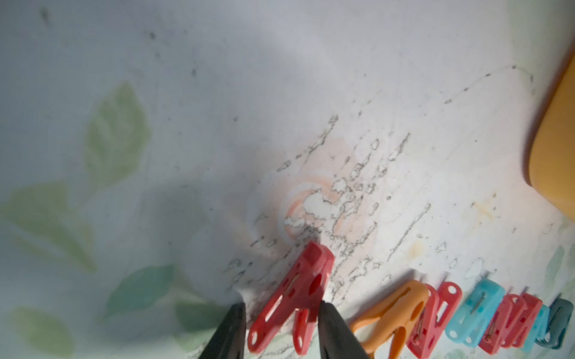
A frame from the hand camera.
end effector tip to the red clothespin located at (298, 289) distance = 1.3 cm
